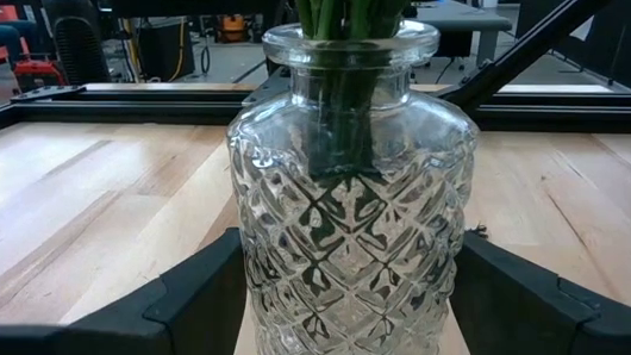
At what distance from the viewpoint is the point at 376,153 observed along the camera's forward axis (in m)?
0.071

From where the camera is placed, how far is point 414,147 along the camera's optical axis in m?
0.072

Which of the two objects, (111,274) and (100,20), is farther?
(100,20)

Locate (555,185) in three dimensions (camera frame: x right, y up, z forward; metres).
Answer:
(0.177, -0.006, 0.284)

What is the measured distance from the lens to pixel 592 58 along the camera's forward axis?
136.97 inches

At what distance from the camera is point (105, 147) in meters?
0.376

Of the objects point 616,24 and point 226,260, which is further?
point 616,24

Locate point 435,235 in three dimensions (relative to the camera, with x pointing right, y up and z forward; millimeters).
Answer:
(25, -12, 80)

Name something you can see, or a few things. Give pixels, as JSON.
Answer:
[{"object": "diamond-cut clear glass vase", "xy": [351, 217]}]

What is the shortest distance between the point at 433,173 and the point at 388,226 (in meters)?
0.013

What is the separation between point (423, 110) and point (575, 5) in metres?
0.327

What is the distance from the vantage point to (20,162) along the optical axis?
349mm

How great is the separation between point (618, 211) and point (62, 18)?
1.410 metres

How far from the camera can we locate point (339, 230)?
0.074 metres

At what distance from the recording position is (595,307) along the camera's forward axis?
63mm

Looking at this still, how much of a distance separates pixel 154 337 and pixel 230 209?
0.218 meters

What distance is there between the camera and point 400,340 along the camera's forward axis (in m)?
0.087

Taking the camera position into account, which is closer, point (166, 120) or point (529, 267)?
point (529, 267)
